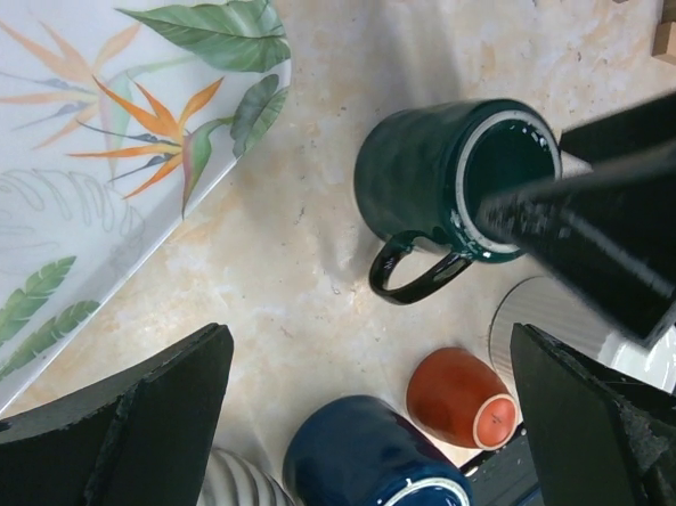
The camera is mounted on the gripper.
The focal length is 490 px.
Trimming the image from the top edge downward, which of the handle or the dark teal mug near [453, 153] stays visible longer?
the handle
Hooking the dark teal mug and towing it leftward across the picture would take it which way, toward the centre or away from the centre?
toward the centre
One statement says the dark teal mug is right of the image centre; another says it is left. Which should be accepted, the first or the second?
the first
